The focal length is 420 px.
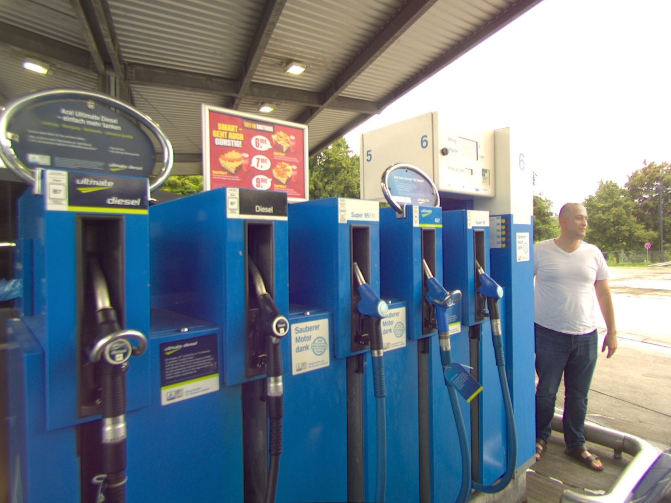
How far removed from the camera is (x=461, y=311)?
990cm

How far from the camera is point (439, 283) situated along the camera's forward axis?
17.7 meters

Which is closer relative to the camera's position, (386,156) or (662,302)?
(386,156)

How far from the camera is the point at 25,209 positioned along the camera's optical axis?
1.90m

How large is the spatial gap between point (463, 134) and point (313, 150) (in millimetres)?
620

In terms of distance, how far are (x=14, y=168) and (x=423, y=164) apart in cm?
196

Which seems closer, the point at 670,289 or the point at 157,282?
the point at 157,282

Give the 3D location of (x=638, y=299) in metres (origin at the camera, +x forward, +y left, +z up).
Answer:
(12.28, -9.02, -1.36)

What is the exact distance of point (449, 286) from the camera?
52.5ft

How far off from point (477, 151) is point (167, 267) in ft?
5.34

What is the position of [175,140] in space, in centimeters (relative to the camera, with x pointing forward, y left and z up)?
(109, 42, 28)

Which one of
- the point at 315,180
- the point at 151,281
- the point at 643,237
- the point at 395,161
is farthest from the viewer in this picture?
the point at 643,237

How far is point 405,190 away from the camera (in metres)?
1.60

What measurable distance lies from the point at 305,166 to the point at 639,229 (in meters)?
56.8

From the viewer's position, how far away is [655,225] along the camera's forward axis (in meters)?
49.4

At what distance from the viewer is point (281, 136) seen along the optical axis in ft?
5.39

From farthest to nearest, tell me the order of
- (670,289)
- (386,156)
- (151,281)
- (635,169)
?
(635,169), (670,289), (151,281), (386,156)

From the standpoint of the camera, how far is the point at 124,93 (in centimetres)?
101

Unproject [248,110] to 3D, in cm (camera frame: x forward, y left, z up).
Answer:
(152, 32, 50)

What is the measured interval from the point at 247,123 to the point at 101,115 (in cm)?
60

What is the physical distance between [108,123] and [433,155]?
4.28 feet

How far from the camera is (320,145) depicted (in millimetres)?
1556

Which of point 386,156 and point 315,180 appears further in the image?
point 386,156
